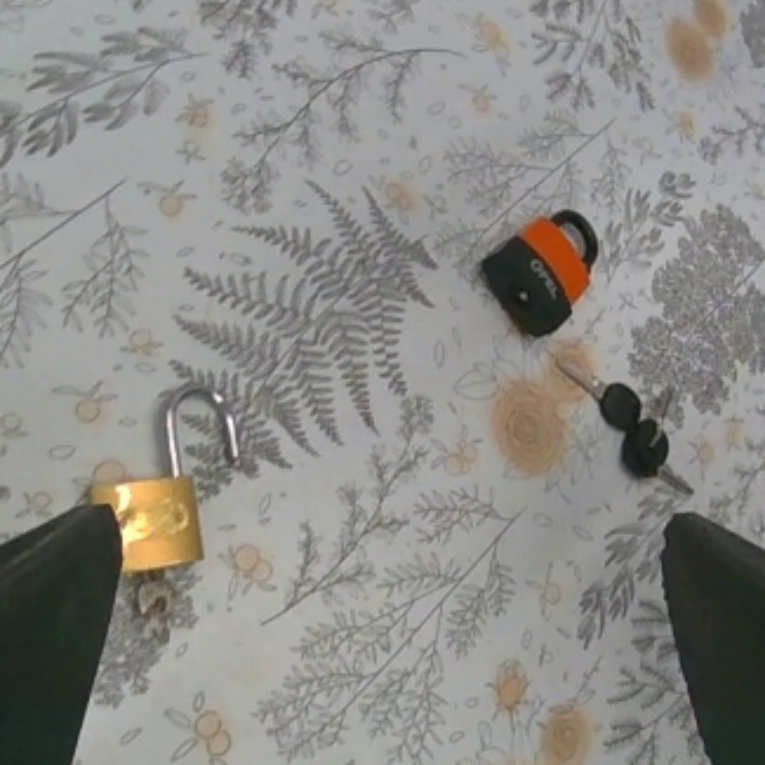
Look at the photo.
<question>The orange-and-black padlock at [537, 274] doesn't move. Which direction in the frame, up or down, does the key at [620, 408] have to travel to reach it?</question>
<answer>up</answer>
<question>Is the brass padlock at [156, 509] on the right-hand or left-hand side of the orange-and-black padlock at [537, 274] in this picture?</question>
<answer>left</answer>
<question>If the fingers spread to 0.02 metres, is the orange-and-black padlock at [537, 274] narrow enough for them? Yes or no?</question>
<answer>no</answer>
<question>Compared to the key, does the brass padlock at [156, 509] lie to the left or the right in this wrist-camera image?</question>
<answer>left</answer>
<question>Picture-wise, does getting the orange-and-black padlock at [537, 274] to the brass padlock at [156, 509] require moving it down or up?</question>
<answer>down</answer>
